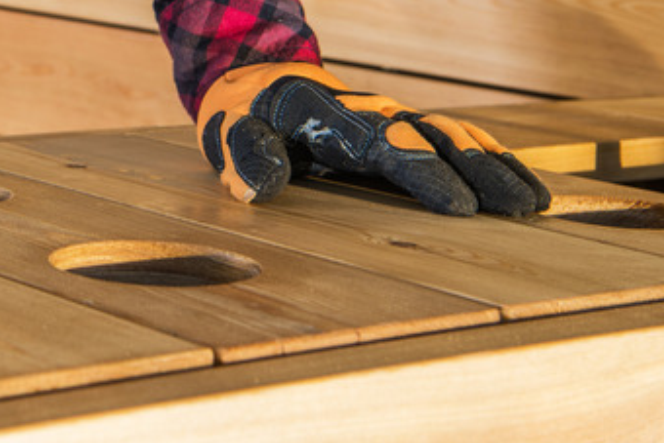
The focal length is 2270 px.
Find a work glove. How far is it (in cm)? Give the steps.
Position in the image: (354, 141)
Edges: (202, 110), (549, 196)
Span in pixels = sqrt((549 - 202)**2 + (196 - 110)**2) = 357 px
True span ~ 21.1 cm
Distance = focal length * true span / span in pixels = 2270 * 21.1 / 357 = 134.2 cm
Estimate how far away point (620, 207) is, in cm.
136.2
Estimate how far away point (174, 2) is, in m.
1.534
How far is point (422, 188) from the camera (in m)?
1.300
